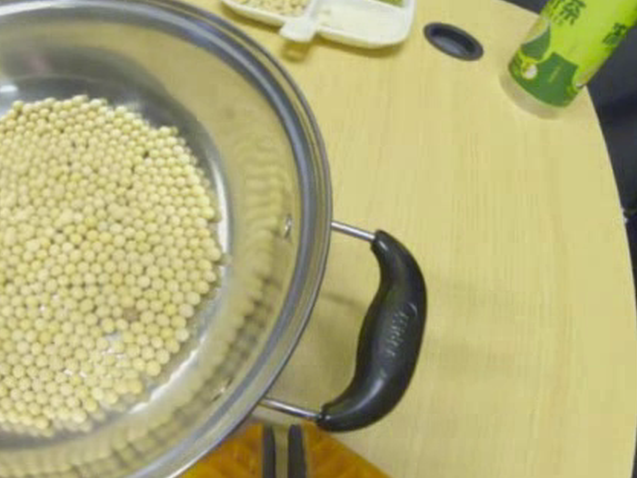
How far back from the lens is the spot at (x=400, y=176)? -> 0.291 metres
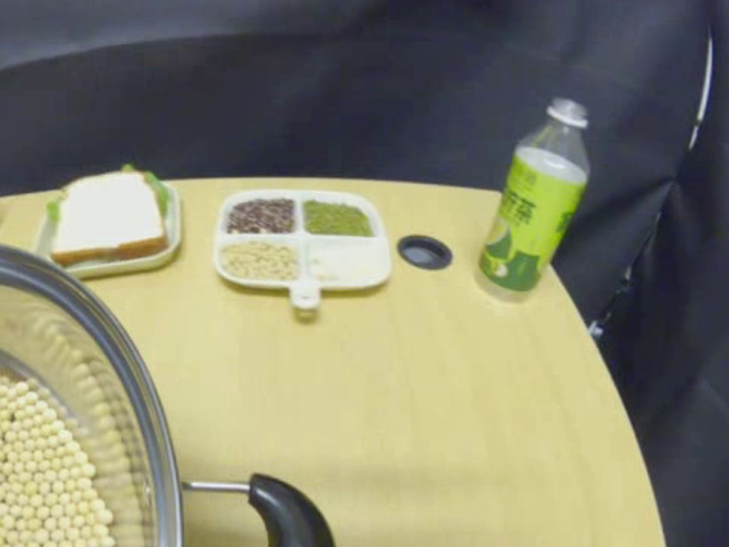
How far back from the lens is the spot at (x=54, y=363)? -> 0.175 metres
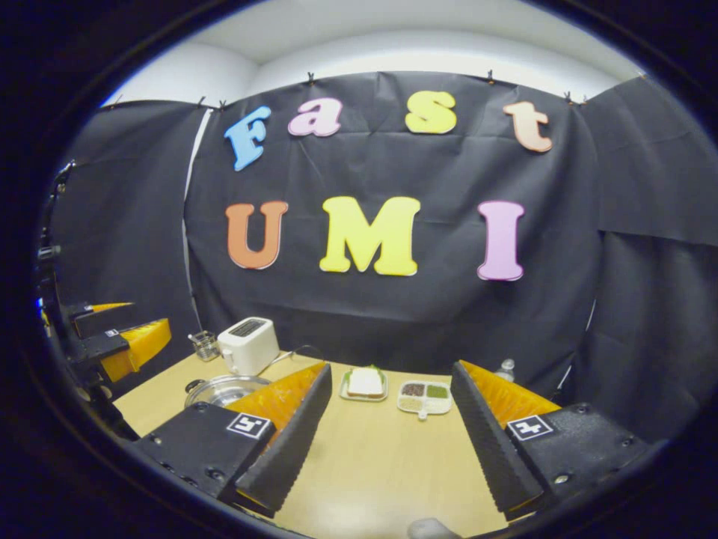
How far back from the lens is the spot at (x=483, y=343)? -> 0.792 metres
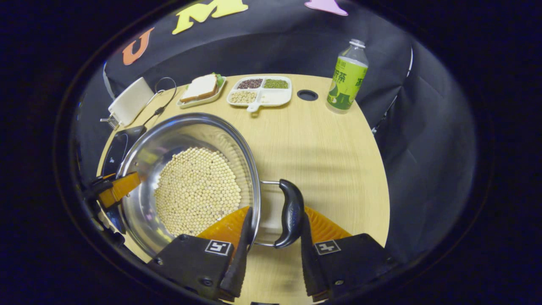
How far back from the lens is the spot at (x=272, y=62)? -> 0.444 metres
